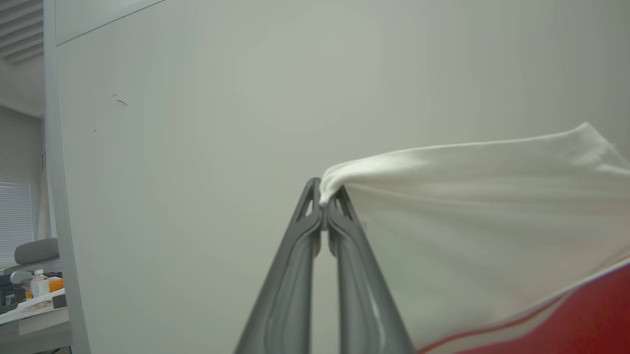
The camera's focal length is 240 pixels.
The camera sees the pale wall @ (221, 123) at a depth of 31.0 centimetres.
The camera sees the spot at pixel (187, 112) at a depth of 32.3 centimetres.
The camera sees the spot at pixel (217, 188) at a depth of 31.0 centimetres.
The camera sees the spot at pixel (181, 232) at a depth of 32.2 centimetres.
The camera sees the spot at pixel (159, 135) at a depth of 33.5 centimetres.
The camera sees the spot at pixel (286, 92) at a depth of 28.9 centimetres.
